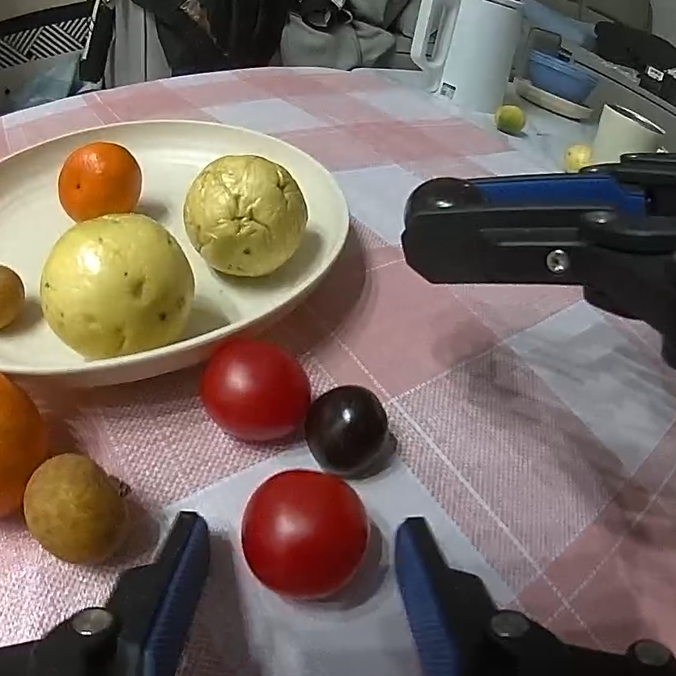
Operator: To pick up the red tomato near (x=303, y=520), how wide is it across? Roughly is fine.
Robot: 30mm.
Operator: The white kettle near (x=474, y=27) or the red tomato near (x=303, y=520): which one is farther away from the camera?
Robot: The white kettle.
